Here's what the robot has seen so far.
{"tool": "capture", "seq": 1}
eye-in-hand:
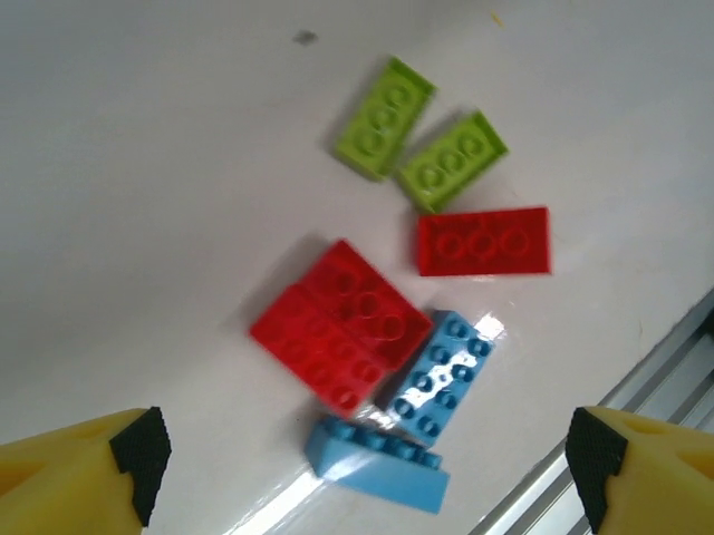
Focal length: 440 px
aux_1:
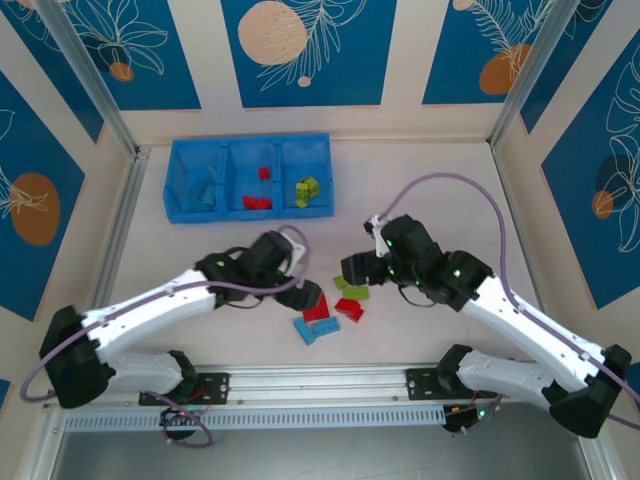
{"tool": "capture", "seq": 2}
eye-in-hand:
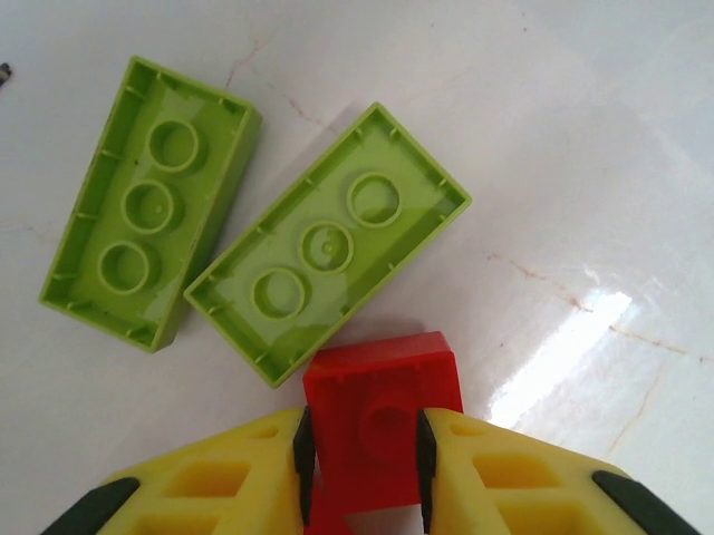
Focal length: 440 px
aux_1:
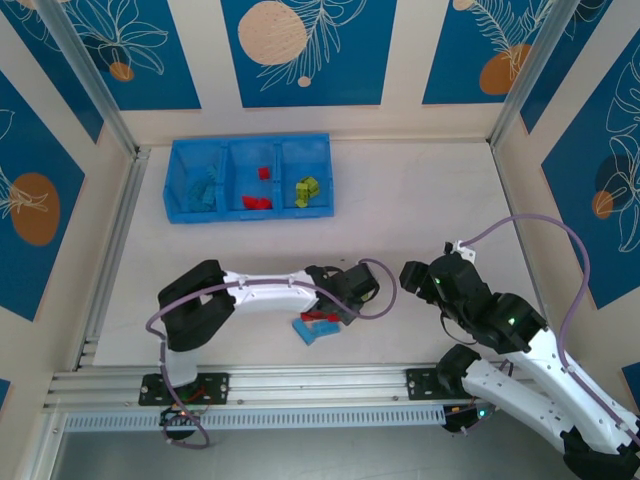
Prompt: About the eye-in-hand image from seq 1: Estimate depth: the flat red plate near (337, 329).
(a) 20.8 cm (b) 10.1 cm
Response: a

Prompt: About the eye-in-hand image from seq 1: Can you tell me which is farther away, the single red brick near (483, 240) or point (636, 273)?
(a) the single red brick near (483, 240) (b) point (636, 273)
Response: b

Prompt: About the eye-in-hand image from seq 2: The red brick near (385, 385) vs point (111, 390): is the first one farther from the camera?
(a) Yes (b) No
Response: b

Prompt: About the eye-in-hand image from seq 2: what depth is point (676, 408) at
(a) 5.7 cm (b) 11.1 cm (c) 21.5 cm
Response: b

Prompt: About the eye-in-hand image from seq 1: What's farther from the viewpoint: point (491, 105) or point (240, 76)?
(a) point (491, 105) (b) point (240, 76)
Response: a

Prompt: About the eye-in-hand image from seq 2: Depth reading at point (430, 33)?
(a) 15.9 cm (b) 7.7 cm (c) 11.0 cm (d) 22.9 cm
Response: c

